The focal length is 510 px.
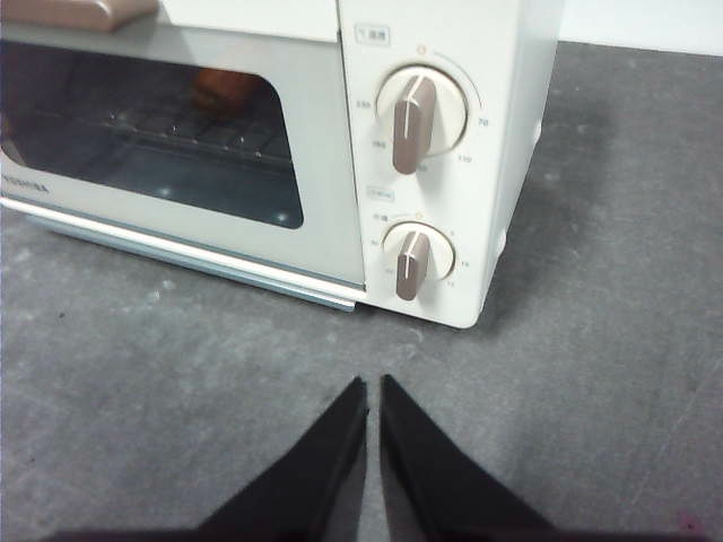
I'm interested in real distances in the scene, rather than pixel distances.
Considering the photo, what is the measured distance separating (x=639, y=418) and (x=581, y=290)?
0.294ft

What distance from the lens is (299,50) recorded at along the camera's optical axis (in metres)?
0.200

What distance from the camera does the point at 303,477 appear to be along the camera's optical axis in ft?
0.253

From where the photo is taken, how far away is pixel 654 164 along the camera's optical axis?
16.60 inches

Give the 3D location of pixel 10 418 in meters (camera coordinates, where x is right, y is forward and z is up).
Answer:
(-0.200, 0.283, -0.083)

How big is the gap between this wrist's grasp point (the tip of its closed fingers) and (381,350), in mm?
182

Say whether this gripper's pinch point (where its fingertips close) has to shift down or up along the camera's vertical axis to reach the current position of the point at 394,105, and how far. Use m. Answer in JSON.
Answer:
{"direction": "up", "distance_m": 0.093}

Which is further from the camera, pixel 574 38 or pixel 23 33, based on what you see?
pixel 574 38

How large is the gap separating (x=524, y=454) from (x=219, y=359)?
17.8cm

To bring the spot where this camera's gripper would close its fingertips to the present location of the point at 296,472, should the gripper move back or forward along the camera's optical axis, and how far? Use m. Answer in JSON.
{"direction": "back", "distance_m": 0.045}

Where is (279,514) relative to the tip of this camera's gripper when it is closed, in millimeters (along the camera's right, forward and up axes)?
(-13, -55, -3)

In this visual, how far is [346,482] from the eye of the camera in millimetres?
85

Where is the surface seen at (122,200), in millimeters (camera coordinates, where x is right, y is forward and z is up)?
(-157, 324, 44)

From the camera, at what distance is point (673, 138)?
44.7cm

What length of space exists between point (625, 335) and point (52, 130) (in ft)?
1.323

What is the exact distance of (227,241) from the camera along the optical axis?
31.1 centimetres

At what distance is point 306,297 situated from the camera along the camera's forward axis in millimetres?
312

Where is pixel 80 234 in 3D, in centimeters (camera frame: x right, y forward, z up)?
(-20.7, 36.6, 2.5)

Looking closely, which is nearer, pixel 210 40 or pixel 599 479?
pixel 210 40

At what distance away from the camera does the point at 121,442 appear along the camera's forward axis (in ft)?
0.887

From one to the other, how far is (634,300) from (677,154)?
0.185m

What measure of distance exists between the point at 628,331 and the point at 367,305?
158 mm

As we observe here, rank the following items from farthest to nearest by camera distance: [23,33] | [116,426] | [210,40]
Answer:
[116,426]
[23,33]
[210,40]

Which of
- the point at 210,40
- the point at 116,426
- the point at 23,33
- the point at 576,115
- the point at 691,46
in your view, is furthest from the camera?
the point at 691,46

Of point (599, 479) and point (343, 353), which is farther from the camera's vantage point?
point (343, 353)

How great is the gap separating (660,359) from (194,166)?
31.0 centimetres

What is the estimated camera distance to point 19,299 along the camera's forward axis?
0.348 metres
